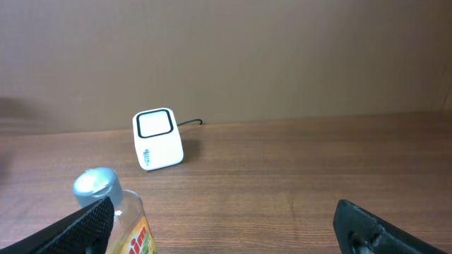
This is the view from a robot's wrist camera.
what is distance of the white scanner to the camera
Report lengths in mm. Tell me briefly. Answer: The depth is 450 millimeters.
How far across, left or right, is the white scanner from the jaws in mm? Tell me briefly. Answer: 129 millimeters to the left, more or less.
